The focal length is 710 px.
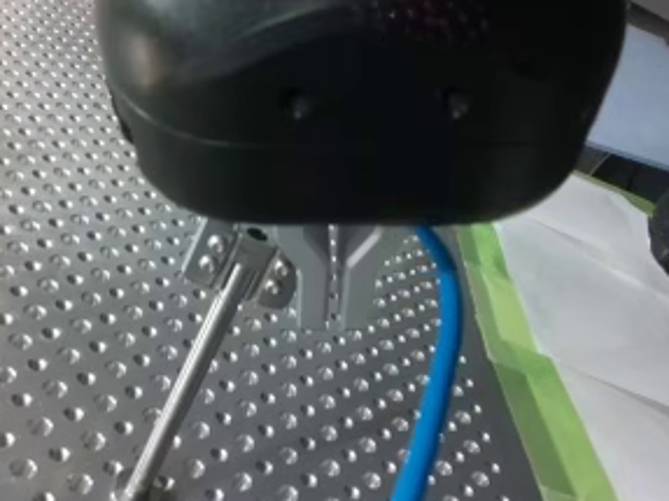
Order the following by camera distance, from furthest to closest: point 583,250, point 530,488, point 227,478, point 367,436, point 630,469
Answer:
point 583,250 > point 630,469 > point 530,488 > point 367,436 > point 227,478

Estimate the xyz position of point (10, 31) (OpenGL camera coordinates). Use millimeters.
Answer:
(-241, 163, -518)

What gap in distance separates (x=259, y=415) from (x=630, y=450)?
23.6 cm

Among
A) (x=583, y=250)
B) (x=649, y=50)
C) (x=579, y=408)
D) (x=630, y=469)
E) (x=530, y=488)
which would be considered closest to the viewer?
(x=530, y=488)

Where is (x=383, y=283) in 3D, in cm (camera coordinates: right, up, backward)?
(3.1, -2.1, -45.4)

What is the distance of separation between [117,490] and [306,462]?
86 mm

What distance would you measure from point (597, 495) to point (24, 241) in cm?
31.6

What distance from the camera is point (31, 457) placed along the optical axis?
24.4 cm

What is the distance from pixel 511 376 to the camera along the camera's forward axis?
0.430 metres

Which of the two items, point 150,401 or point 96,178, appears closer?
point 150,401

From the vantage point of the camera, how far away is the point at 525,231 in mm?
648

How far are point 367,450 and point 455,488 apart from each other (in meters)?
0.046

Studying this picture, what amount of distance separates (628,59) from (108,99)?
951 mm

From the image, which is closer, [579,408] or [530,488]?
[530,488]

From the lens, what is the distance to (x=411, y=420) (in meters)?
0.354

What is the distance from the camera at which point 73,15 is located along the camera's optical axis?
59.6 centimetres

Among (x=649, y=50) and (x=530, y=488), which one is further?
(x=649, y=50)

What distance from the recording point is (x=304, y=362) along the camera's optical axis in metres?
0.354

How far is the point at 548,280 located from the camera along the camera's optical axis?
587 millimetres

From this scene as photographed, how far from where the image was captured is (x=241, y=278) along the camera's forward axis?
19.8cm

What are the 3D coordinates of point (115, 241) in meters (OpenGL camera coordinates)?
(-0.116, 0.005, -0.367)

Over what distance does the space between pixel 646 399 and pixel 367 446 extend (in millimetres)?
245

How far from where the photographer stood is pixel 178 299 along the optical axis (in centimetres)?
35.4
